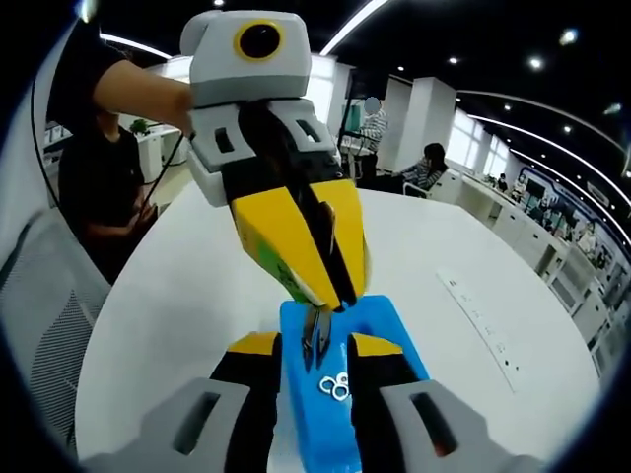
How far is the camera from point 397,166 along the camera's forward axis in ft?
13.08

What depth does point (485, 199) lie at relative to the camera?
2.47 m

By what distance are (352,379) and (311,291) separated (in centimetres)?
5.2

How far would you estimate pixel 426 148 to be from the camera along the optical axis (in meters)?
1.70

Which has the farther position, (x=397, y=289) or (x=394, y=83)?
(x=394, y=83)

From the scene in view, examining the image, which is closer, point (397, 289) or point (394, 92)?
point (397, 289)

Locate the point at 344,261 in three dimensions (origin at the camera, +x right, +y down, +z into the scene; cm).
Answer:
(0.9, 0.7, 6.9)

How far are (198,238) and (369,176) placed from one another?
2.27 meters

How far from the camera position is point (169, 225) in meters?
0.35

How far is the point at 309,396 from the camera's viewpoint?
158 mm

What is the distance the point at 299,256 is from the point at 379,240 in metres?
0.39

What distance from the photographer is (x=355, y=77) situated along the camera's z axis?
137.9cm

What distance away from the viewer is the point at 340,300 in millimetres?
70

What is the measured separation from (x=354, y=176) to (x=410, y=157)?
218.5 centimetres

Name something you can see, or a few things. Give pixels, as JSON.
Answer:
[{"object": "tweezers", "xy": [315, 340]}]

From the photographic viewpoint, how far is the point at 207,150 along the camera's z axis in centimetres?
7.9

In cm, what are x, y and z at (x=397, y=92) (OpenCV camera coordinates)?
(177.9, -325.7, 347.2)

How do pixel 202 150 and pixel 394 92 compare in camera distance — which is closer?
pixel 202 150
